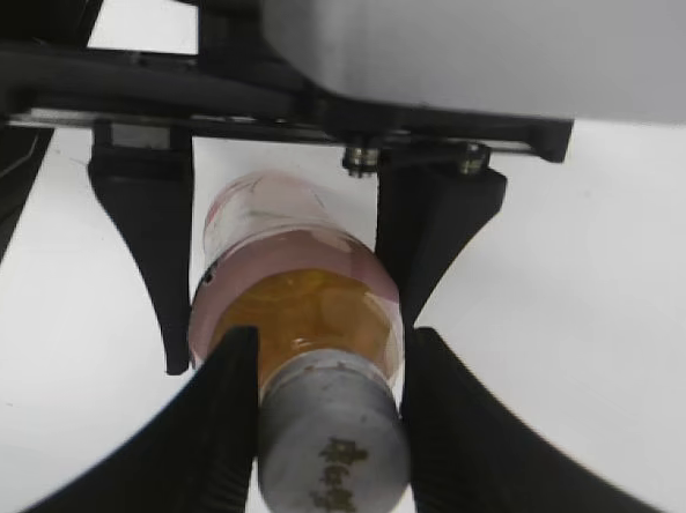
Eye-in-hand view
Q1. Determine whether the white cap near (334, 468) is within 4 cm of the end-effector fingertips. True or false?
A1. True

